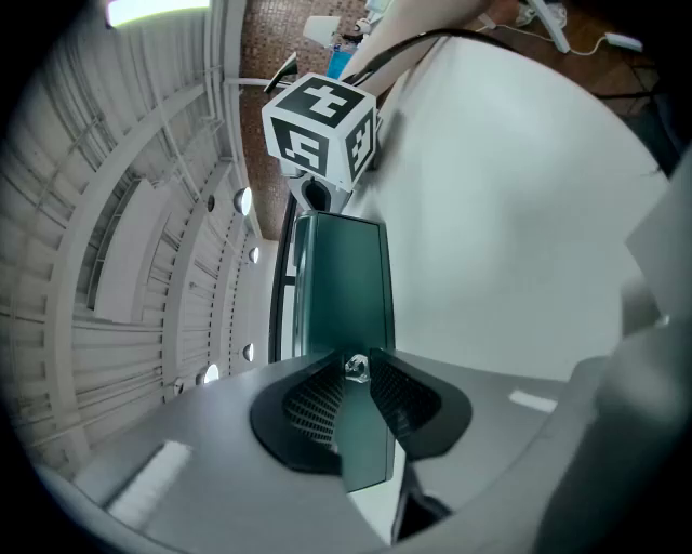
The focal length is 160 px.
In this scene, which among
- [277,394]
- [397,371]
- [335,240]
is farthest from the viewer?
[335,240]

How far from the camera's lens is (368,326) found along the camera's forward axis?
0.404 feet

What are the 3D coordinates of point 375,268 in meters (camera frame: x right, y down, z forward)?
(0.024, -0.006, 0.139)

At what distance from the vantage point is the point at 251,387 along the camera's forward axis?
5.5 centimetres

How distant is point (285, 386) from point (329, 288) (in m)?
0.074

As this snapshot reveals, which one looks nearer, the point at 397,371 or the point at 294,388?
the point at 294,388

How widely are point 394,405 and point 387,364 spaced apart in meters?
0.026

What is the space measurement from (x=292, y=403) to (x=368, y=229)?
139 millimetres

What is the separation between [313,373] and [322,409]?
2.8cm

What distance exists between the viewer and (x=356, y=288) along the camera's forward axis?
129mm

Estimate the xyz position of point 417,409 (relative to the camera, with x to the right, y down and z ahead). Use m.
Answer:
(0.033, 0.063, 0.060)

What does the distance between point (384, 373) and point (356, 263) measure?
0.085 metres

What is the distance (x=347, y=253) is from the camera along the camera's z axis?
13.4cm

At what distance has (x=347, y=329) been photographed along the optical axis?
0.118 metres

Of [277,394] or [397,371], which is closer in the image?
[277,394]

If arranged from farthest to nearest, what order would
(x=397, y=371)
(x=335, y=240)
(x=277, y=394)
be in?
(x=335, y=240) > (x=397, y=371) > (x=277, y=394)

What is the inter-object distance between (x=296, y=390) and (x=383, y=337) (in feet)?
0.267

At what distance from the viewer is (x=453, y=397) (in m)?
0.048

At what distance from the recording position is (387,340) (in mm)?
125

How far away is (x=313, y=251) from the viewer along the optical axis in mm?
124

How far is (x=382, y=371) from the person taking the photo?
96mm

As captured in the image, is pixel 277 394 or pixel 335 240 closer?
pixel 277 394

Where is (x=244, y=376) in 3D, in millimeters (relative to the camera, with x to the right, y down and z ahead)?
(-50, 49, 64)
